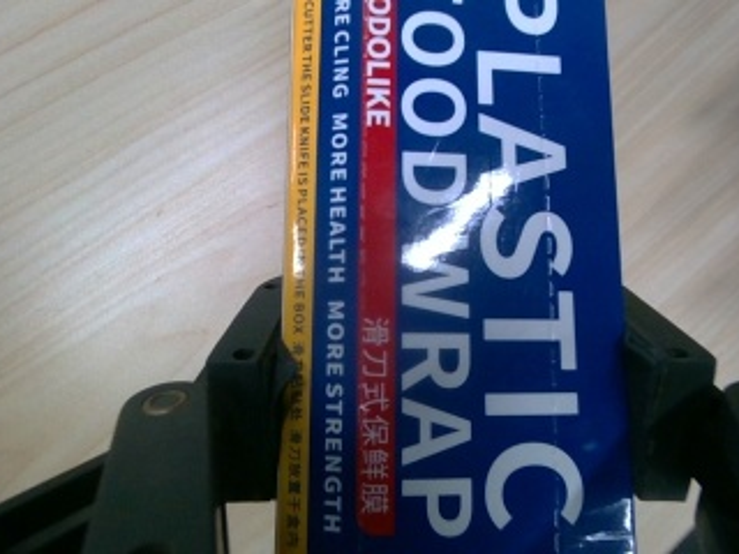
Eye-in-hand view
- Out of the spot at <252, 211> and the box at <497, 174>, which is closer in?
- the box at <497, 174>
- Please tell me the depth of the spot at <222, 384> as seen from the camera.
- 0.072 m
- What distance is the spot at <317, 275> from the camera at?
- 0.081 m
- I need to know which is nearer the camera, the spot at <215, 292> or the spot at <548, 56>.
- the spot at <548, 56>
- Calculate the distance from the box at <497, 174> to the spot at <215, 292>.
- 0.157 m
